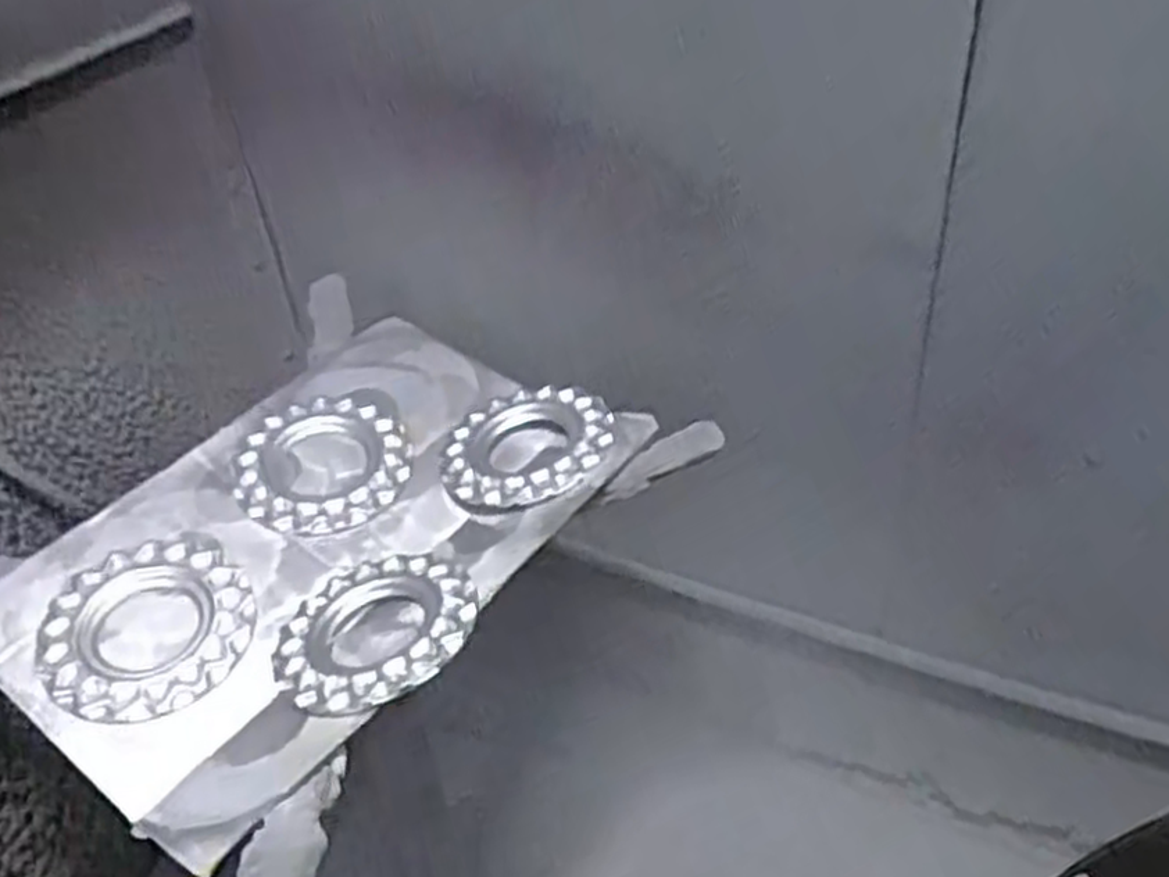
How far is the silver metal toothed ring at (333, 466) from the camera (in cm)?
94.5
